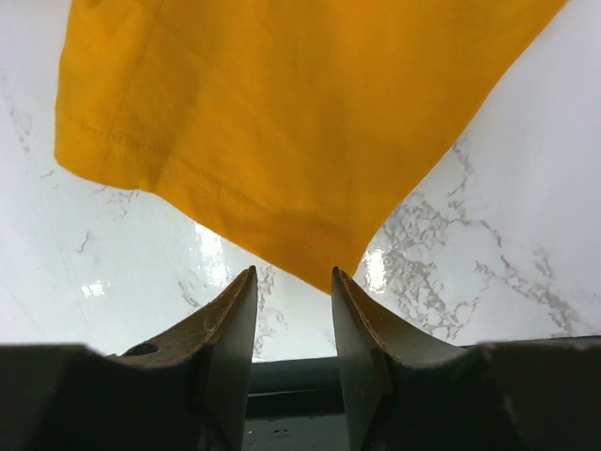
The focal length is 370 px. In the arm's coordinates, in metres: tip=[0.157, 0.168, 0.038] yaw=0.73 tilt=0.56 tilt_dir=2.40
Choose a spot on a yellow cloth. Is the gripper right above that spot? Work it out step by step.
Yellow cloth: at (285, 119)
Where the gripper would land: (297, 252)
Gap right in the picture ~ -0.005 m
Gap up in the picture ~ 0.061 m
Picture right, in the arm's axes = (cos(yaw), sin(yaw)) = (cos(0.73), sin(0.73)) = (0.745, 0.667)
Picture up, in the arm's axes = (-sin(yaw), cos(yaw)) = (-0.667, 0.745)
Move = gap right * picture right + gap up * picture up = -0.005 * (0.745, 0.667) + 0.061 * (-0.667, 0.745) = (-0.044, 0.042) m
New position = tip + move = (0.157, 0.168) + (-0.044, 0.042) = (0.113, 0.210) m
Distance to move = sqrt((-0.044)**2 + 0.042**2) = 0.061 m
Lined up (within 0.02 m)? 0.061 >= 0.02, so no
